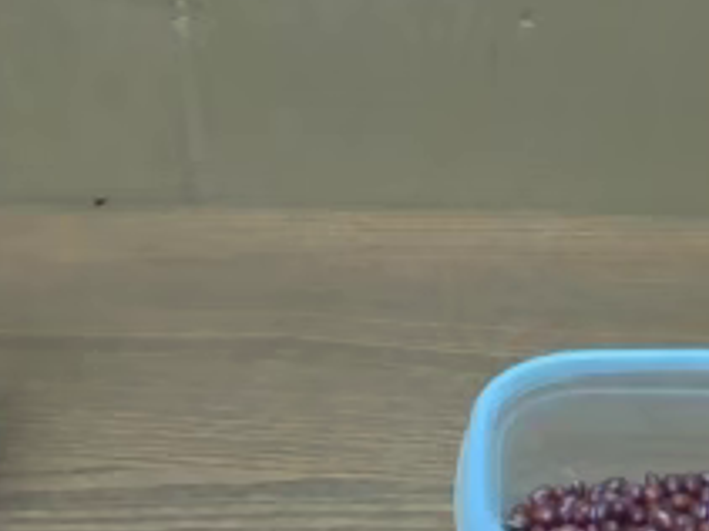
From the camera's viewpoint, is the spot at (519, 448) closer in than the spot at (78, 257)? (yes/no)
yes
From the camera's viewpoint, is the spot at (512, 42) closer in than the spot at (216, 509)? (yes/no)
no
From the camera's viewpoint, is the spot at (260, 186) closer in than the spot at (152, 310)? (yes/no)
no
